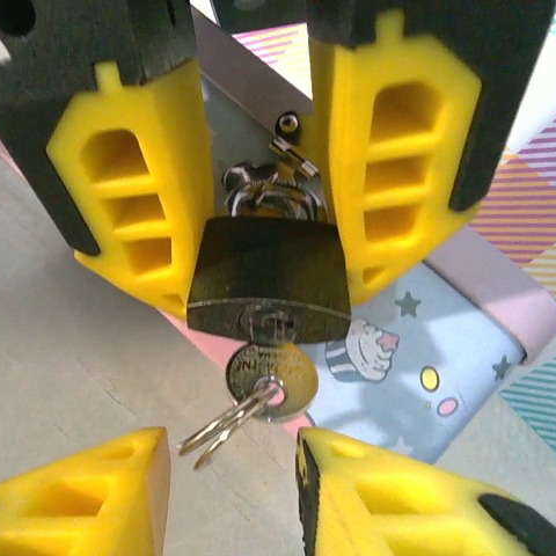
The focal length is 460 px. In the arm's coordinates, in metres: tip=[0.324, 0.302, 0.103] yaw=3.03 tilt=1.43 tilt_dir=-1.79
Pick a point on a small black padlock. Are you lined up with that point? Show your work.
Small black padlock: at (266, 272)
Going straight down, the gripper lands: below the picture
Gap right in the picture ≈ -0.011 m
Gap up in the picture ≈ 0.021 m
Picture right, in the arm's axes = (cos(yaw), sin(yaw)) = (cos(3.03), sin(3.03)) = (-0.994, 0.111)
Picture up, in the arm's axes = (-sin(yaw), cos(yaw)) = (-0.111, -0.994)
Move = gap right · picture right + gap up · picture up = -0.011 · (-0.994, 0.111) + 0.021 · (-0.111, -0.994) = (0.009, -0.022) m
Target = tip + move = (0.324, 0.302) + (0.009, -0.022) = (0.333, 0.280) m
Length of the move = √(0.009² + (-0.022)²) = 0.024 m
Lined up (within 0.02 m)? 0.024 ≥ 0.02, so no
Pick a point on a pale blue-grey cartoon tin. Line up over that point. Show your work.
Pale blue-grey cartoon tin: at (440, 348)
Going straight down, the gripper lands: below the picture
Gap right in the picture ≈ 0.045 m
Gap up in the picture ≈ 0.030 m
Picture right, in the arm's axes = (cos(yaw), sin(yaw)) = (cos(3.03), sin(3.03)) = (-0.994, 0.111)
Picture up, in the arm's axes = (-sin(yaw), cos(yaw)) = (-0.111, -0.994)
Move = gap right · picture right + gap up · picture up = 0.045 · (-0.994, 0.111) + 0.030 · (-0.111, -0.994) = (-0.048, -0.025) m
Target = tip + move = (0.324, 0.302) + (-0.048, -0.025) = (0.276, 0.277) m
Length of the move = √((-0.048)² + (-0.025)²) = 0.054 m
Lined up to begin with (within 0.02 m)? 0.054 ≥ 0.02, so no
